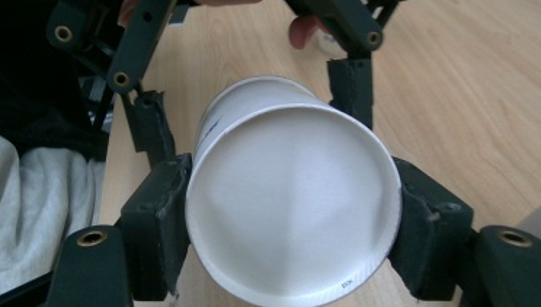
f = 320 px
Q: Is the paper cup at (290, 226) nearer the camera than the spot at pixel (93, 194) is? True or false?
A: True
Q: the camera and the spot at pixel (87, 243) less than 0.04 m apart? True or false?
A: False
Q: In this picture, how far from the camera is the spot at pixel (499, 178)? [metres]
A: Maybe 0.237 m.
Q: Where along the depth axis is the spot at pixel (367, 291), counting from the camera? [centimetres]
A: The depth is 19.7 cm.
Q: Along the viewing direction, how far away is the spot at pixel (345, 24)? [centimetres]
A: It's about 12.8 cm away.
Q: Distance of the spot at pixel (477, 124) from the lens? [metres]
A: The camera is 0.268 m from the spot at pixel (477, 124).
